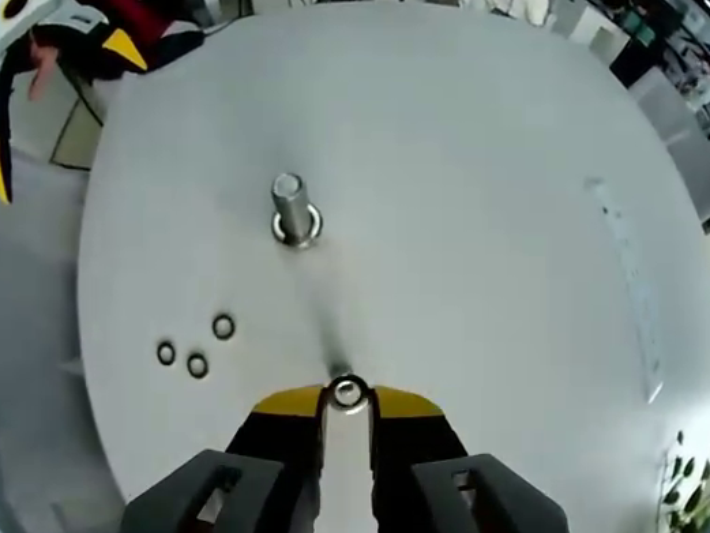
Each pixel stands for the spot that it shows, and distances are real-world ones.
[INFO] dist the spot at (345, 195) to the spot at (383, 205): 1.2 in
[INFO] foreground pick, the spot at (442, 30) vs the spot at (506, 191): the spot at (506, 191)
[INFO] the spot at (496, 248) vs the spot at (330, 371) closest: the spot at (330, 371)
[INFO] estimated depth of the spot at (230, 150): 9.2 in
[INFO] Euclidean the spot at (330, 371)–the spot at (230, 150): 8.2 in
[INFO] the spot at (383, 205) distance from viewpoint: 8.9 in
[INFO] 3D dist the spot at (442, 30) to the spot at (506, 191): 12.4 in
